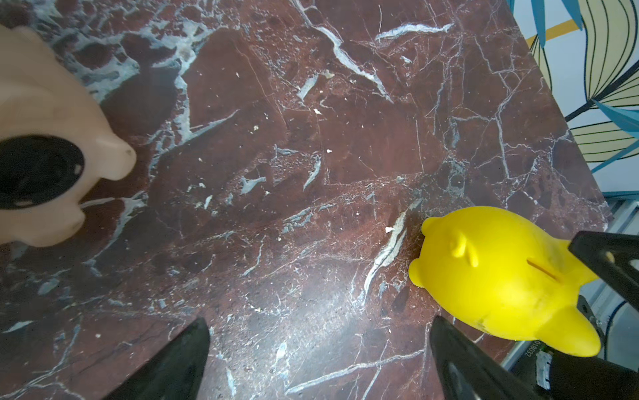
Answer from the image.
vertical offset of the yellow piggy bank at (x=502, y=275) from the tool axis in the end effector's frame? You'd move 0.029 meters down.
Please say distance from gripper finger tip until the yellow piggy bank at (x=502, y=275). I estimate 0.146 meters.
